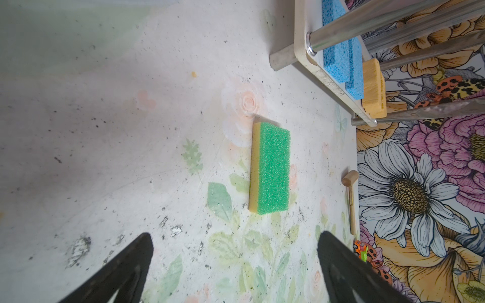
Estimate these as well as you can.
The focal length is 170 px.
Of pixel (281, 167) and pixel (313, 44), pixel (281, 167) is lower.
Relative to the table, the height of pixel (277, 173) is 20 millimeters.
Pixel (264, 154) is 19 millimeters above the table.
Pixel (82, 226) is 0 millimeters above the table.
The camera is 165 millimeters above the table.
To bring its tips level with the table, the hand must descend 92 millimeters.
